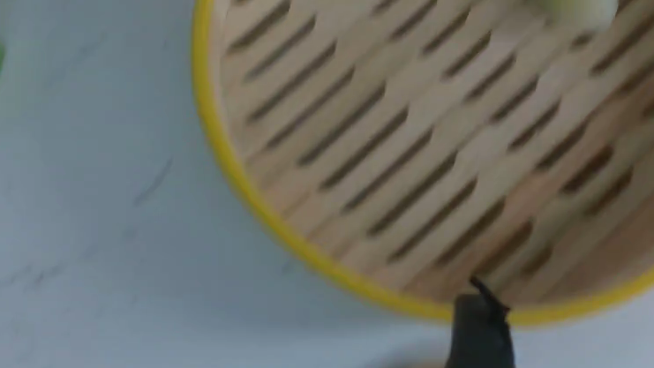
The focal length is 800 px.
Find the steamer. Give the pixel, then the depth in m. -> x=218, y=93, 0.316 metres
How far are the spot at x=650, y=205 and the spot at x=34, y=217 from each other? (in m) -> 0.265
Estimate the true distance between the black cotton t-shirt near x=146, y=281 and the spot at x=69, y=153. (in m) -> not in view
